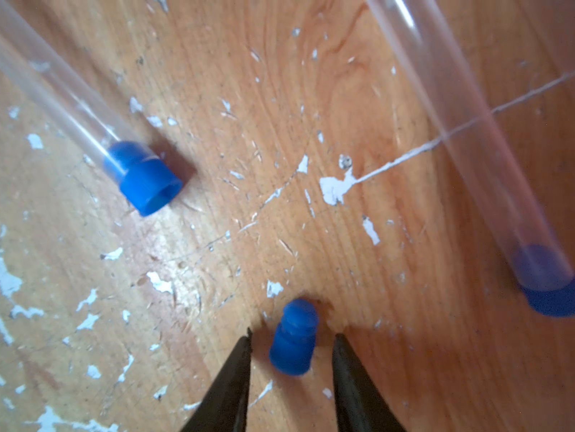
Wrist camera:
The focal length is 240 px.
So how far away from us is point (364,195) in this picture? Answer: I'd estimate 9.0 centimeters.
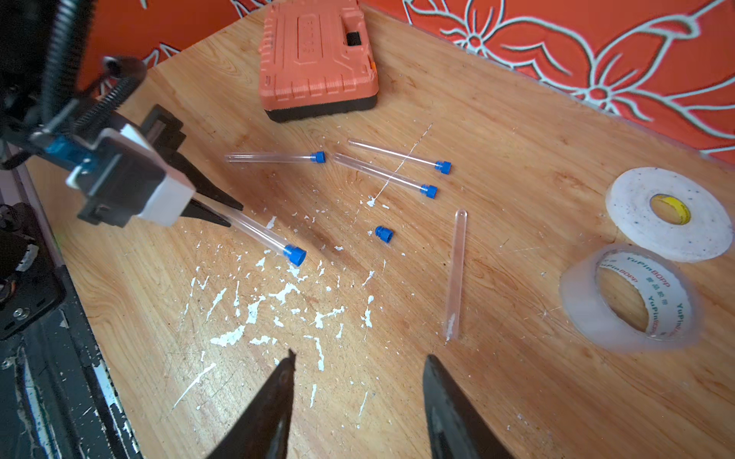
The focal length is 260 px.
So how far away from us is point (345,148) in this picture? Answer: I'd estimate 41.0 centimeters.
